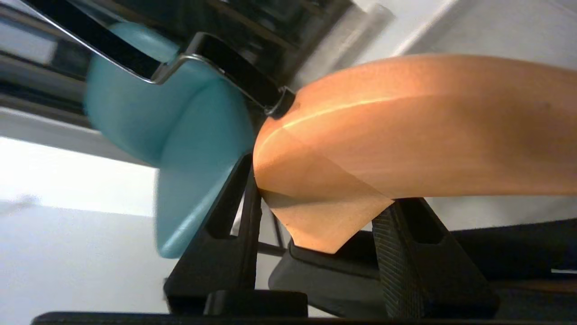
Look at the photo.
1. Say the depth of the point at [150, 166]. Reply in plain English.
Roughly 103.4 centimeters from the viewpoint.
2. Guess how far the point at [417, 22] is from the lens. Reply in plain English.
Around 86.5 centimeters.
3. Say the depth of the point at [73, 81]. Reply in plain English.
Approximately 93.1 centimeters.
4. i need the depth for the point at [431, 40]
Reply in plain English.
I'd estimate 91.1 centimeters.
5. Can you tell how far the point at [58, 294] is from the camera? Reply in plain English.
Estimated at 97.9 centimeters.
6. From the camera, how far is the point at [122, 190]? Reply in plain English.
I'd say 111.9 centimeters.
